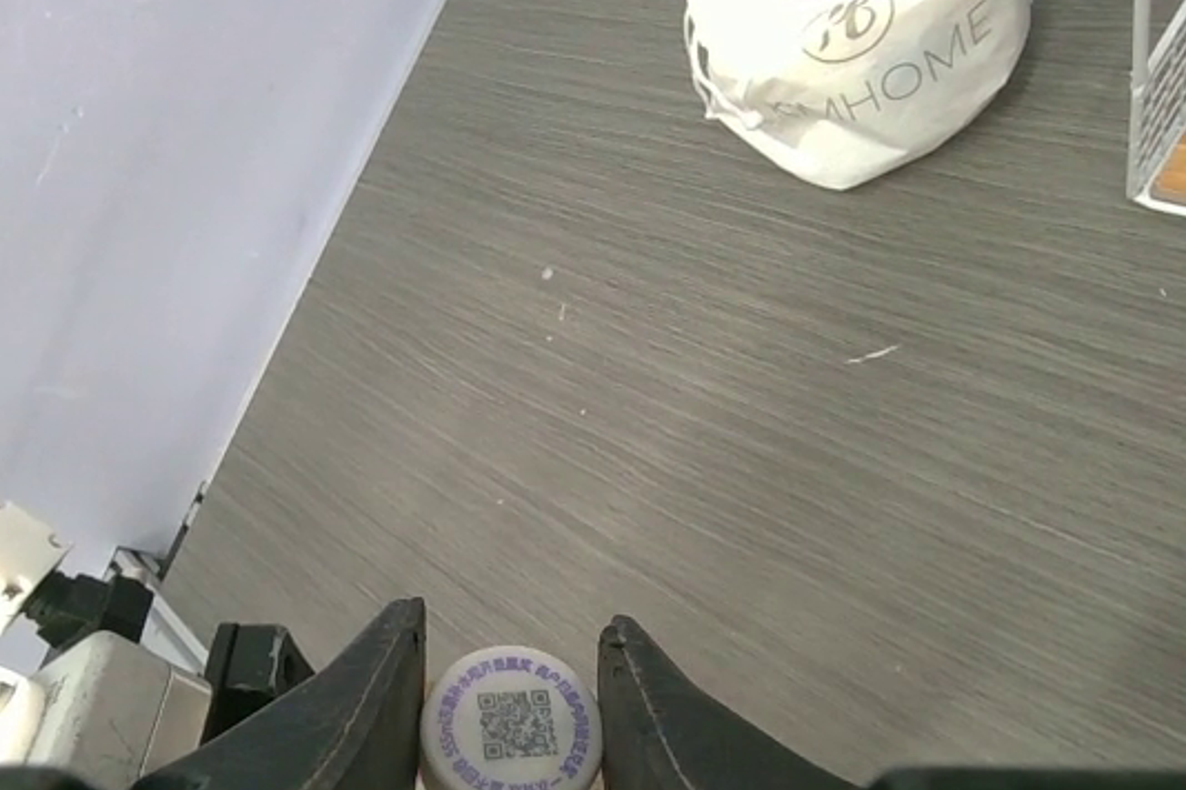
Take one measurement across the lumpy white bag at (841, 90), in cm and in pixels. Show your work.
True size ~ 12.6 cm
Endpoints: (700, 90), (996, 90)
Size in pixels = 996 - 700 = 296 px
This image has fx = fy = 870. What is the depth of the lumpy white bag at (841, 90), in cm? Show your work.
Distance = focal length * true size / size in pixels = 870 * 12.6 / 296 = 37.0 cm
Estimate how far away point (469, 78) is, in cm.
60.4
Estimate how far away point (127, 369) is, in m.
0.674
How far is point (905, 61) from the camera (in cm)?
34.9
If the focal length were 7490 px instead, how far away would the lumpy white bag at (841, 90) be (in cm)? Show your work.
Distance = focal length * true size / size in pixels = 7490 * 12.6 / 296 = 318.8 cm
